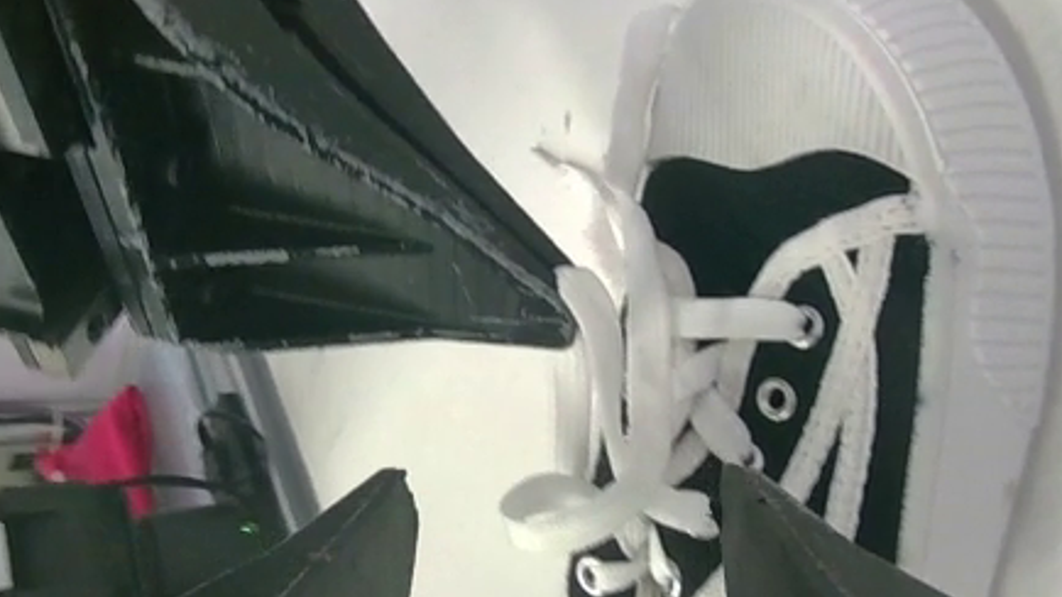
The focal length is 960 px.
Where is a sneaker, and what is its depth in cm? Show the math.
Position in the image: (825, 307)
Edges: (580, 418), (1006, 523)
Apparent size = √((1006 − 580)² + (523 − 418)²) = 439 px
Actual size ≈ 9.0 cm
Distance from the camera = focal length × actual size / apparent size = 960 × 9.0 / 439 = 19.7 cm
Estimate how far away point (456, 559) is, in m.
0.39
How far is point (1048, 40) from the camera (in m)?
0.19
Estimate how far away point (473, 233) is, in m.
0.17
